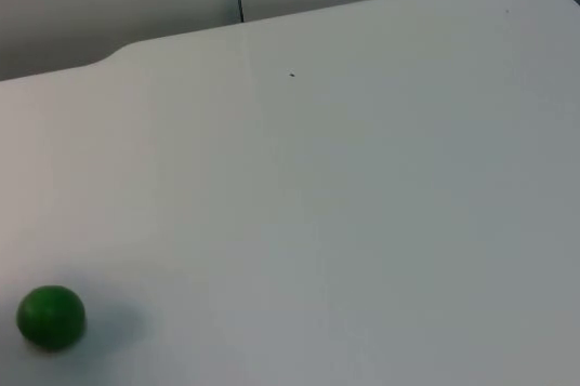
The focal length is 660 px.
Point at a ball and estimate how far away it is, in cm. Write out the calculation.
Location: (52, 318)
Endpoints: (51, 285), (51, 353)
Size in the image = 353 - 285 = 68 px
Actual size ~ 4.8 cm
Distance = focal length * actual size / size in the image = 660 * 4.8 / 68 = 46.6 cm
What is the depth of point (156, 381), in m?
0.448
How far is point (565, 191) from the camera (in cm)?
53.5
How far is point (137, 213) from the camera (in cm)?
55.6
